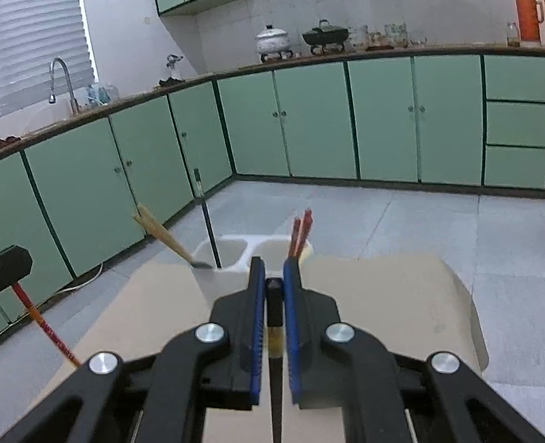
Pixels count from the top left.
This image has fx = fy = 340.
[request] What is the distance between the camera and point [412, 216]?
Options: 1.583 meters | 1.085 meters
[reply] 1.583 meters
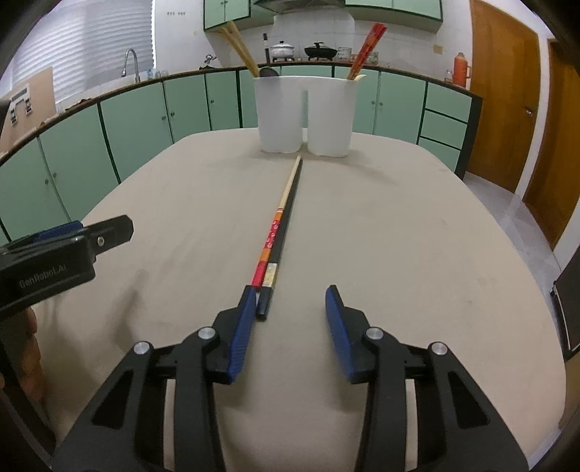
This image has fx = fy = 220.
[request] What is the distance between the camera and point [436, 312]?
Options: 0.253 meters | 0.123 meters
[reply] 0.123 meters
